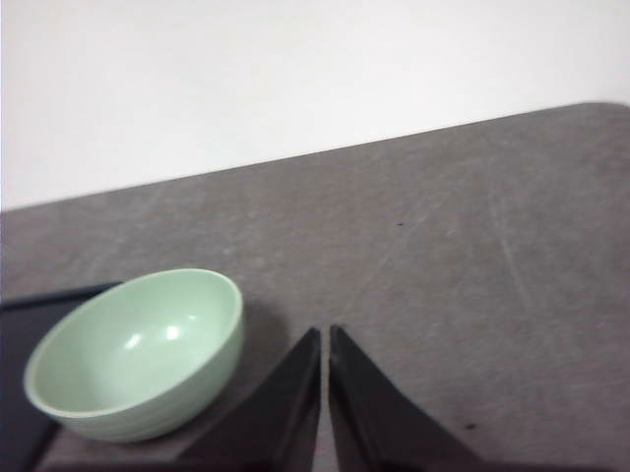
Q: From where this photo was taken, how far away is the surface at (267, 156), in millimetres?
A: Its depth is about 723 millimetres.
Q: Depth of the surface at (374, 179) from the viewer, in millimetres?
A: 581 millimetres or so.
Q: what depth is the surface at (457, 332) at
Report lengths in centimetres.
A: Looks like 31.2 centimetres.
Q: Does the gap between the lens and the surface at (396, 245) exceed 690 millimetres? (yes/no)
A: No
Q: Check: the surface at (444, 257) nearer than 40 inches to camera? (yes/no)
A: Yes
